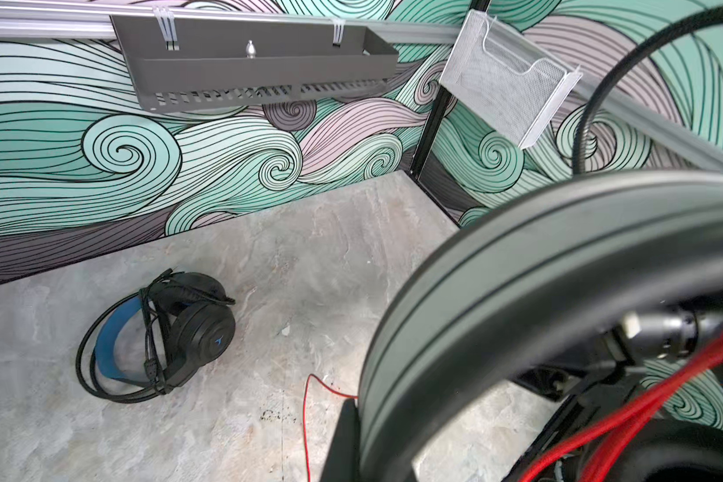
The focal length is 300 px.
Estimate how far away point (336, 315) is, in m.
0.62
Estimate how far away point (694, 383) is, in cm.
67.1
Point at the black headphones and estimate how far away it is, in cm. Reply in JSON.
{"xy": [186, 295], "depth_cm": 48.3}
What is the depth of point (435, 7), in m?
0.66
